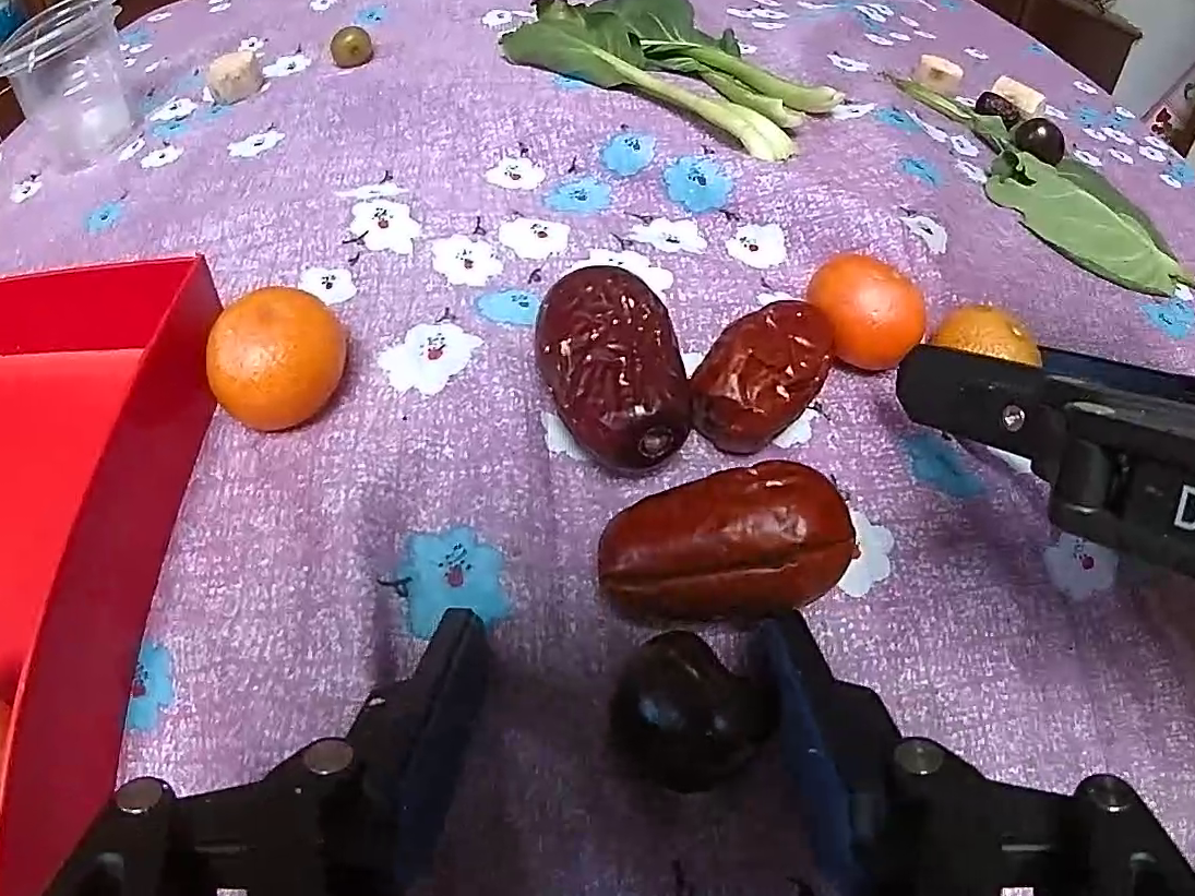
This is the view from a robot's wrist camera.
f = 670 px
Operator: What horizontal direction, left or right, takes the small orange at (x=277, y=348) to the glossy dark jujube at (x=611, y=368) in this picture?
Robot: right
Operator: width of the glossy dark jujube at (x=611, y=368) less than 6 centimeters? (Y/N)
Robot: Y.
